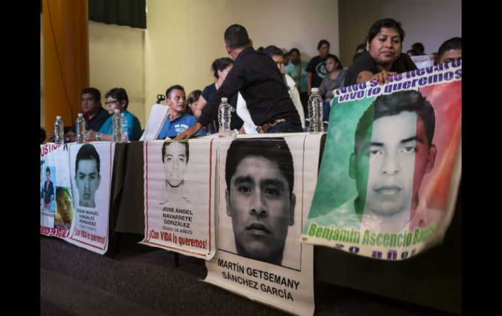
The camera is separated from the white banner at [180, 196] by 3.44 m.
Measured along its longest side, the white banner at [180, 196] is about 0.57 m.
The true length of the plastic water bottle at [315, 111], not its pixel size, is 0.22 m.
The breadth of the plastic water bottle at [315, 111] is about 0.07 m.
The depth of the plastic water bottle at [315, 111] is 3.36 m.
